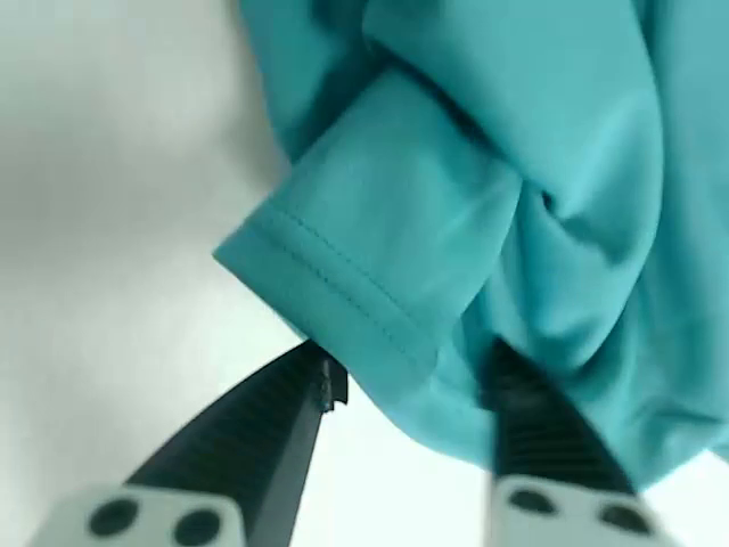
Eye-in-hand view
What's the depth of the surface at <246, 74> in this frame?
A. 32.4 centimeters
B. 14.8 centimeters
B
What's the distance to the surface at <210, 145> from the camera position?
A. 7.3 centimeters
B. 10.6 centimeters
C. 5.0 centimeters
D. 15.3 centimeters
D
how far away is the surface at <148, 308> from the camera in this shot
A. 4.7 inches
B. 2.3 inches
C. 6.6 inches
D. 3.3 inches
C
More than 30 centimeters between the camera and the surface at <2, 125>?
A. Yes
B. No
B
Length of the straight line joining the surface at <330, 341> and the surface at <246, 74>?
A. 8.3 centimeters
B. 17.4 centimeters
A
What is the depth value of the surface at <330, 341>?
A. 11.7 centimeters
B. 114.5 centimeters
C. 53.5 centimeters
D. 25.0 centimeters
A
